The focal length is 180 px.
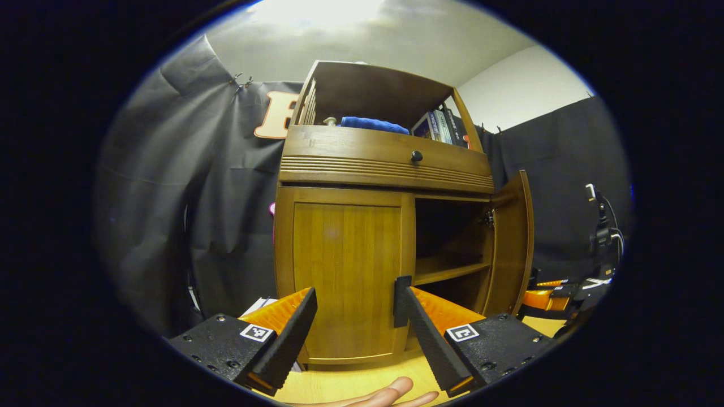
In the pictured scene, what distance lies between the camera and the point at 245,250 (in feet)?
1.843

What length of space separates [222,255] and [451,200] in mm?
768

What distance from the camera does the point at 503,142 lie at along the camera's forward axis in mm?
994

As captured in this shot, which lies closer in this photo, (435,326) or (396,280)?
(435,326)

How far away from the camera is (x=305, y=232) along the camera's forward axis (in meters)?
0.300

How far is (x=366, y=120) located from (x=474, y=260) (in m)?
0.547

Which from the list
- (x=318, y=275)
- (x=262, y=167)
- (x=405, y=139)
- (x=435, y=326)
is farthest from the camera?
(x=262, y=167)

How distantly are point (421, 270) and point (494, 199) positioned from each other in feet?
0.996

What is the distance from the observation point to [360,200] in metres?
0.330

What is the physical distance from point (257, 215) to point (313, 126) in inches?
17.98

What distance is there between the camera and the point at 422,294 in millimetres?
131

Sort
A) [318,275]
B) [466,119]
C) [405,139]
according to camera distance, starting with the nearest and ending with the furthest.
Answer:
[318,275]
[405,139]
[466,119]

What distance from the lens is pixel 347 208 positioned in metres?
0.324

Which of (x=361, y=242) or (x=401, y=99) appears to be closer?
(x=361, y=242)

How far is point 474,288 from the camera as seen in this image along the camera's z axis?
440mm

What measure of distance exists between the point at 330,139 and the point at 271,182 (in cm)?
42.3

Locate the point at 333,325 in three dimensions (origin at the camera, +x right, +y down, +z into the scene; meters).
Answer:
(-0.055, 0.265, 0.280)

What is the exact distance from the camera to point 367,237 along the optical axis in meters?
0.325

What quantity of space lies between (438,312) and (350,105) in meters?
0.845

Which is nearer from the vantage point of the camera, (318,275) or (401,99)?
(318,275)

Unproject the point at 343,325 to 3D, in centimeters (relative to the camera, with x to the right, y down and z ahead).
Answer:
(-3.6, 26.6, 28.5)

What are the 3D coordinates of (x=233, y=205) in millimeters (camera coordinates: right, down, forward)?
(-476, -7, 555)

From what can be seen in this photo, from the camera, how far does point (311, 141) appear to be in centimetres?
33.1
